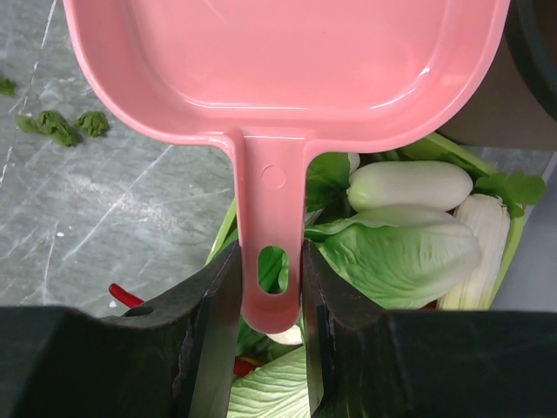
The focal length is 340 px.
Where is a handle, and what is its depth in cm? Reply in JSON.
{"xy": [270, 163], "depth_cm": 12.2}
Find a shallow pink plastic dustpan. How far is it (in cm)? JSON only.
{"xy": [281, 83], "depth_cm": 13.1}
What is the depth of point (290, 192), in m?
0.126
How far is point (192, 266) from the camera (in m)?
0.422
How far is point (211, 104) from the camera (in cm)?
13.8
